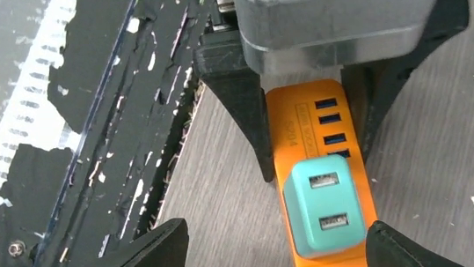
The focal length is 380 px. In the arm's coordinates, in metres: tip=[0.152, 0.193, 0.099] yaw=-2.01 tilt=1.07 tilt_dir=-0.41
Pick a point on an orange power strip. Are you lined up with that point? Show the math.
Orange power strip: pixel (300, 124)
Where the gripper would land if lowered vertically: (285, 239)
Offset right in the picture ≈ 0.010 m
Offset up in the picture ≈ 0.062 m
Picture right, in the arm's axes = (cos(yaw), sin(yaw)) = (cos(-2.01), sin(-2.01)) = (-0.425, -0.905)
Picture up, in the arm's axes = (-sin(yaw), cos(yaw)) = (0.905, -0.425)
Move = offset right * picture right + offset up * picture up = 0.010 * (-0.425, -0.905) + 0.062 * (0.905, -0.425) = (0.052, -0.035) m
Target = tip + move = (0.152, 0.193) + (0.052, -0.035) = (0.204, 0.158) m
Distance to move = sqrt(0.052^2 + (-0.035)^2) = 0.063 m
Lined up (within 0.02 m)? 0.063 >= 0.02, so no
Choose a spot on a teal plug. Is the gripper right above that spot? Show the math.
Teal plug: pixel (320, 196)
Where the gripper would land if lowered vertically: (285, 239)
Offset right in the picture ≈ 0.019 m
Offset up in the picture ≈ 0.014 m
Picture right, in the arm's axes = (cos(yaw), sin(yaw)) = (cos(-2.01), sin(-2.01)) = (-0.425, -0.905)
Picture up, in the arm's axes = (-sin(yaw), cos(yaw)) = (0.905, -0.425)
Move = offset right * picture right + offset up * picture up = 0.019 * (-0.425, -0.905) + 0.014 * (0.905, -0.425) = (0.005, -0.023) m
Target = tip + move = (0.152, 0.193) + (0.005, -0.023) = (0.157, 0.170) m
Distance to move = sqrt(0.005^2 + (-0.023)^2) = 0.024 m
Lined up (within 0.02 m)? 0.024 >= 0.02, so no
